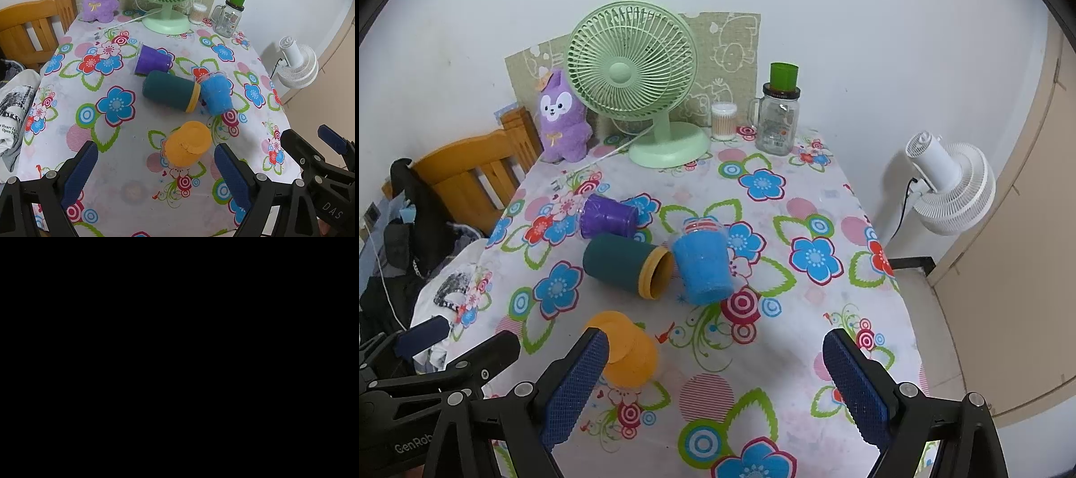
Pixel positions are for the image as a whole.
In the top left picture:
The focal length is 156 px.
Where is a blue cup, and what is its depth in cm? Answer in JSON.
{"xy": [217, 92], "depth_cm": 30.3}
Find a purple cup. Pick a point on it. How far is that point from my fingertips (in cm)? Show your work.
Where the fingertips would meet: pixel (154, 139), depth ≈ 13.1 cm
Purple cup: pixel (152, 60), depth ≈ 33.1 cm
Forward = object depth - fingertip depth = 33.1 - 13.1 = 20.0 cm
Right of the fingertips ≈ -0.5 cm
Down from the fingertips ≈ -11.8 cm
Total distance = sqrt(forward^2 + right^2 + down^2) = sqrt(20.0^2 + (-0.5)^2 + (-11.8)^2) = 23.2 cm
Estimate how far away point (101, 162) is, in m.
0.259
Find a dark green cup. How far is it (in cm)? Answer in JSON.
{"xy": [169, 91], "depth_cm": 29.9}
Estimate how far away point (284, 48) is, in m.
0.542
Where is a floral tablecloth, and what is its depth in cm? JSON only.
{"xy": [115, 151], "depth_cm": 27.4}
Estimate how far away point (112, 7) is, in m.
0.458
